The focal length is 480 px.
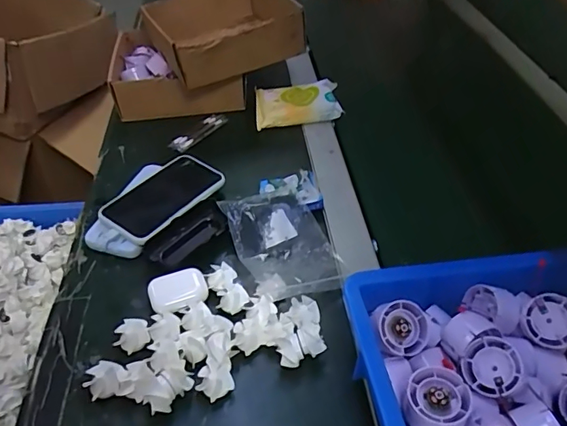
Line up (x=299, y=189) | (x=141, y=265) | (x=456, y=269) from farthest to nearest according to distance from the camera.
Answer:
(x=299, y=189) > (x=141, y=265) > (x=456, y=269)

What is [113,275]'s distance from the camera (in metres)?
0.538

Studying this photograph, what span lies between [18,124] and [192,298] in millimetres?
1034

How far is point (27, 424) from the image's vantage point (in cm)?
40.5

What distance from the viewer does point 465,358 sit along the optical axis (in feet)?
1.314

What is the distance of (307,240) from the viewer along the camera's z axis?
22.17 inches

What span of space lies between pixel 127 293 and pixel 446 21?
114.4cm

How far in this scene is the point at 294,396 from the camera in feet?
1.426

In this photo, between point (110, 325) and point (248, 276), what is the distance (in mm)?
153

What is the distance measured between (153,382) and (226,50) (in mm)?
466

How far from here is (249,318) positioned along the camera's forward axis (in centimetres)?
47.3

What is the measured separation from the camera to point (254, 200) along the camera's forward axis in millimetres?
572

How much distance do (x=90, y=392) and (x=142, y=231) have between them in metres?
0.178

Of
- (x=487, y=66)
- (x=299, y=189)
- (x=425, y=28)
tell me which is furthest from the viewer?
(x=425, y=28)

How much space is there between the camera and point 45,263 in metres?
0.788

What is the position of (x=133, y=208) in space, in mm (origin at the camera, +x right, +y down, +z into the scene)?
(-180, -5, 571)

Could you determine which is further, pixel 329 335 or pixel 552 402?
pixel 329 335

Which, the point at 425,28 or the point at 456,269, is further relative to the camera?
the point at 425,28

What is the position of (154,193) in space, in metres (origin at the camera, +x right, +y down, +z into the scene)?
(-0.162, -0.025, 0.597)

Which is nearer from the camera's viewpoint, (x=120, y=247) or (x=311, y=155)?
(x=120, y=247)

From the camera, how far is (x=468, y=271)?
1.479 feet

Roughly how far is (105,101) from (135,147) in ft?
2.592

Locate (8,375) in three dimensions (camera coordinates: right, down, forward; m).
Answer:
(-0.369, 0.217, 0.637)
